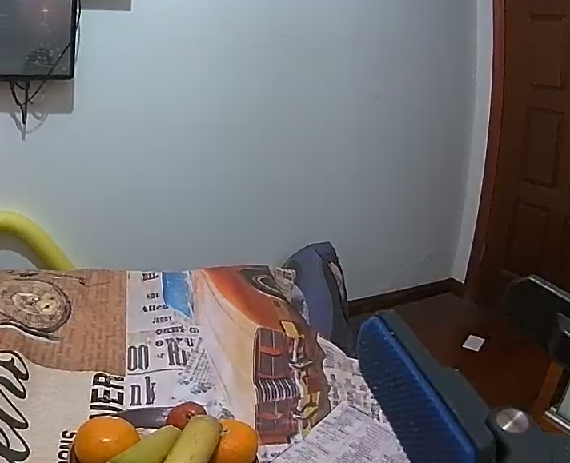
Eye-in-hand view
[request] Say the depth of the spot at 316,439. A rough figure will do.
[reply] 55 cm.
[request] Compared with the spot at 262,246, is the spot at 137,293 closer to the camera? True or false?
[reply] True.
[request] What's the z-distance of the spot at 47,393 from the camera? A rough figure will do.
[reply] 54 cm.
[request] Tell me the distance between the spot at 320,346 and the spot at 316,439. A rough figure will do.
[reply] 25 cm.
[request] What's the camera's distance to the spot at 320,346? A rough figure will do.
[reply] 79 cm.
[request] Distance of the spot at 334,404 from camera < 91 cm? True or false?
[reply] True.
